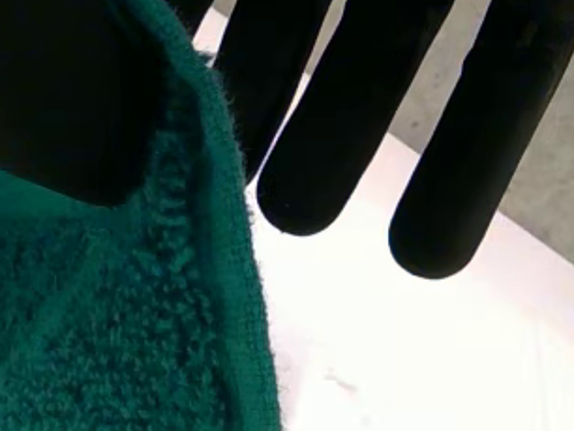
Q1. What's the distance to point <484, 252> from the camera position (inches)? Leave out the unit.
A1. 21.9

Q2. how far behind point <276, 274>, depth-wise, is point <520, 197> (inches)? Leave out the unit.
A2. 12.4

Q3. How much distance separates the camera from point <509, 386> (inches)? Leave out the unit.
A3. 15.6

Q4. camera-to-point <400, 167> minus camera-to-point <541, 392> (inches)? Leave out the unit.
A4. 7.4

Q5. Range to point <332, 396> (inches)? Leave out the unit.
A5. 11.8

